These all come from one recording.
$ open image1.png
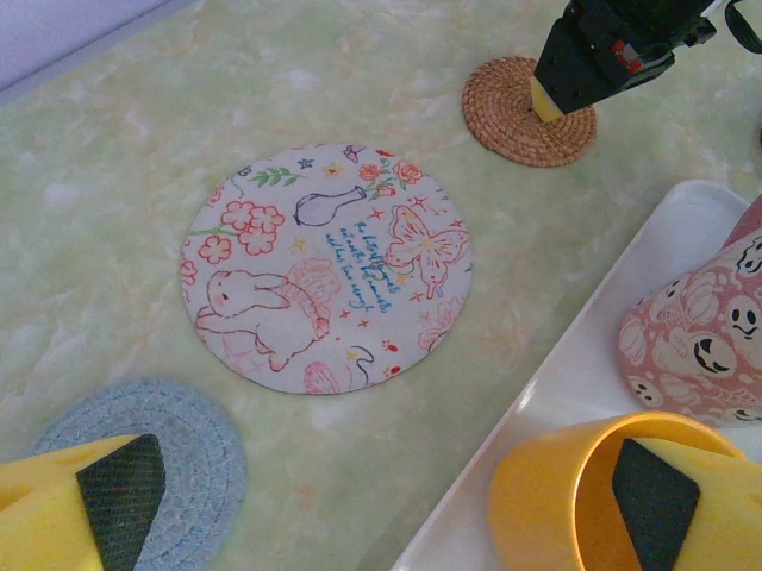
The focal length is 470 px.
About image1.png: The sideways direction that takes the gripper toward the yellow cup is right.
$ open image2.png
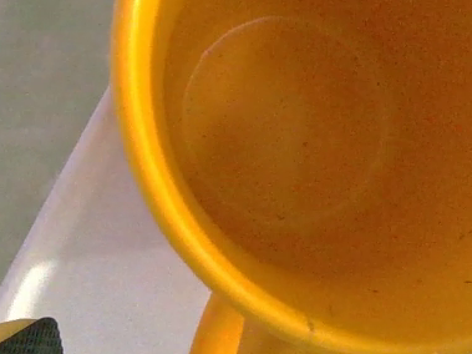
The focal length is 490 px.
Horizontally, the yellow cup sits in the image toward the right.
